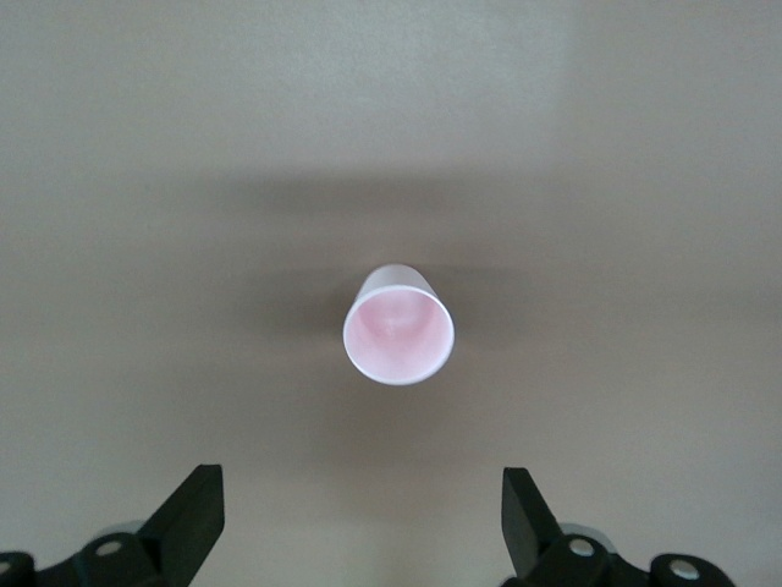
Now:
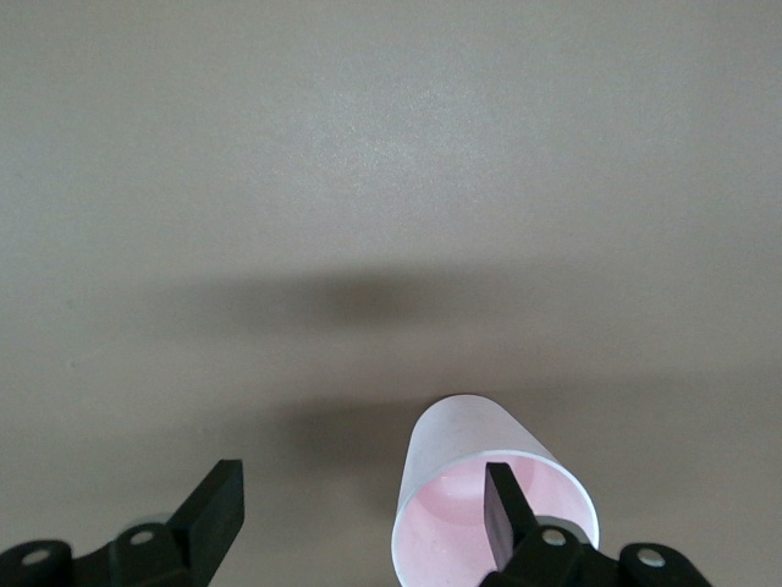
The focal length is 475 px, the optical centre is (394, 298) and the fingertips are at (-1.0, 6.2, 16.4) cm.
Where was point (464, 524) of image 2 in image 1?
[388, 339]
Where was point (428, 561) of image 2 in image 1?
[366, 352]
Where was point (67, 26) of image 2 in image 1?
out of view
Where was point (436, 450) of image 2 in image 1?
[370, 284]
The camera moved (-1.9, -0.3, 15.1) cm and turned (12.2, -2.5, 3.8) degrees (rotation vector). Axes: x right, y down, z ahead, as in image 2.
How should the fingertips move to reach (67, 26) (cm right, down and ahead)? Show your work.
Match in image 1: out of view, so can't triangulate
Depth by eye ≈ 21.3 cm
Right of the camera ≈ -14.8 cm
Down from the camera ≈ -12.3 cm
Offset = (right, down, depth) − fingertips = (-14.8, -12.3, 21.3) − (-1.0, 6.2, 16.4) = (-13.8, -18.5, 4.9) cm
Between the fingers? no
